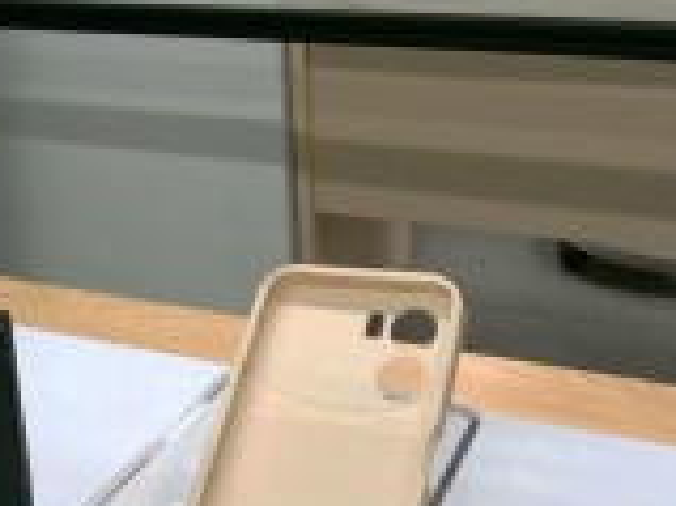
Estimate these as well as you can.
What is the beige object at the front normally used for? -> It is normally used to protect a phone from knocks and scratches.
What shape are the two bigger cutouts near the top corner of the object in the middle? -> The two bigger cutouts are round.
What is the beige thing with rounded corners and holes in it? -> A phone case
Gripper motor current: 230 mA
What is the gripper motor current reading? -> 230 mA
Does the gap between the lens and the case at (x=303, y=499) exceed 0.5 meters? -> no
What distance separates the spot at pixel (x=444, y=180) from the camera? No need to be exact. -> The distance between the camera and the spot at pixel (x=444, y=180) comes out to 1.5 meters.
depth from camera for the spot at pixel (x=440, y=338)
No need to be exact. -> The spot at pixel (x=440, y=338) has a depth from the camera of 0.3 meters.
